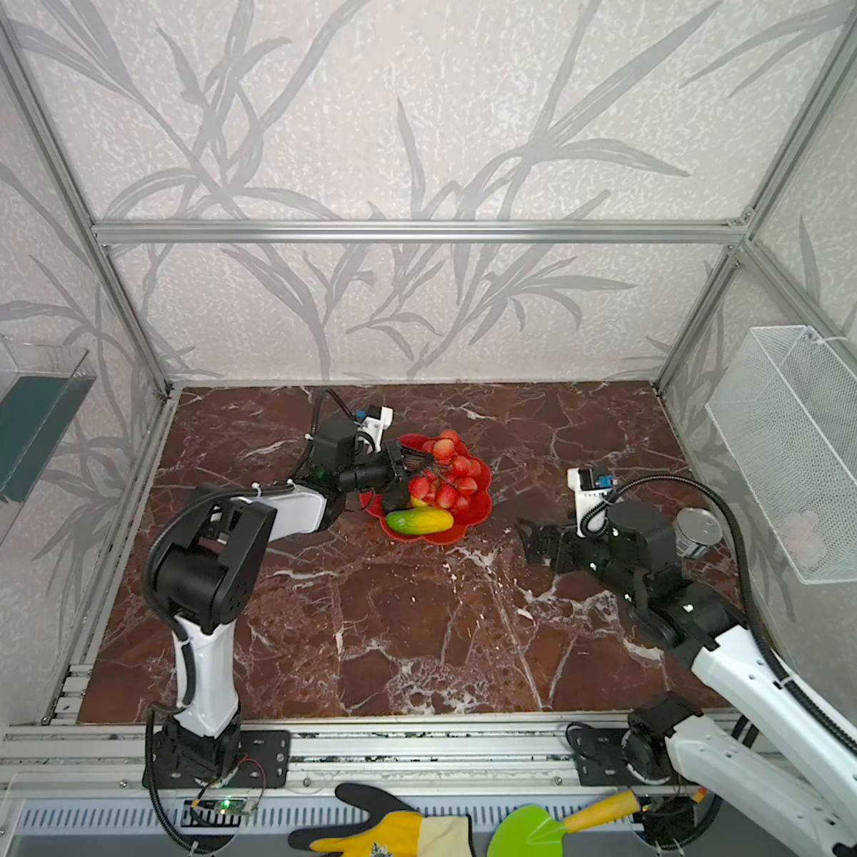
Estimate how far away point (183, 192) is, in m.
0.924
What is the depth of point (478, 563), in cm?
95.3
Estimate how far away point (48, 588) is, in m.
0.879
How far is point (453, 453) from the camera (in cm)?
92.3
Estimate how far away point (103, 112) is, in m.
0.822
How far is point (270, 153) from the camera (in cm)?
87.7
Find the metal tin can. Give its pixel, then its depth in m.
(695, 528), 0.940 m
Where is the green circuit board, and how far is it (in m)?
(226, 805), 0.717 m
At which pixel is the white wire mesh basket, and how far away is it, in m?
(837, 507), 0.777 m
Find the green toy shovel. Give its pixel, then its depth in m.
(525, 830), 0.700 m
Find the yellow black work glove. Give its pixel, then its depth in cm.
(391, 827), 68.3 cm
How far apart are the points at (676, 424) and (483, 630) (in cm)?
70.7
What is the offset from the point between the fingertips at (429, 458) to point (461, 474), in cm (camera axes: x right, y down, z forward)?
5.6, 2.9, -0.2
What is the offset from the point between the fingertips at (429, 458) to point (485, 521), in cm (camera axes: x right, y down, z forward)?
10.4, 11.8, 3.5
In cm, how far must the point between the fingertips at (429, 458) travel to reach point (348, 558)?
23.9
